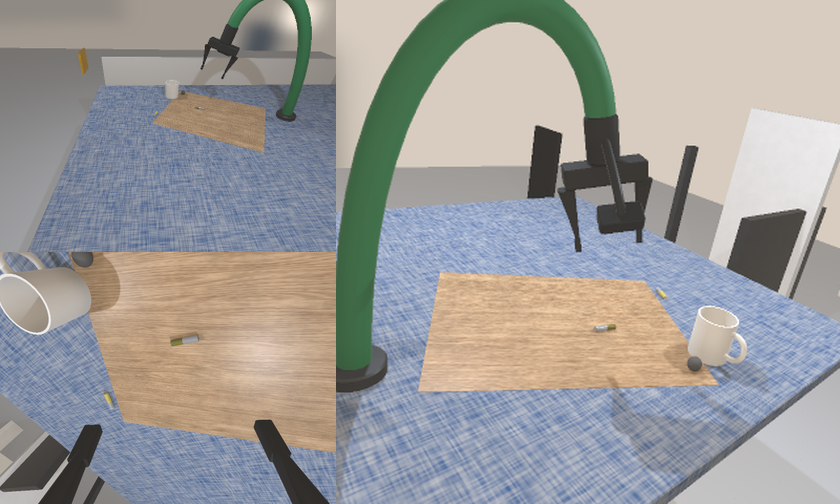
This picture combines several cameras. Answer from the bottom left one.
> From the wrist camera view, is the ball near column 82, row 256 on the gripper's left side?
yes
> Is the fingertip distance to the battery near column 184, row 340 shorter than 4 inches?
no
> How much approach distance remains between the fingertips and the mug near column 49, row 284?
about 16.4 centimetres
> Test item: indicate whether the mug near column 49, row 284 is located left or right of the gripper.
left
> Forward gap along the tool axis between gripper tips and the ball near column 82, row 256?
about 19.3 centimetres
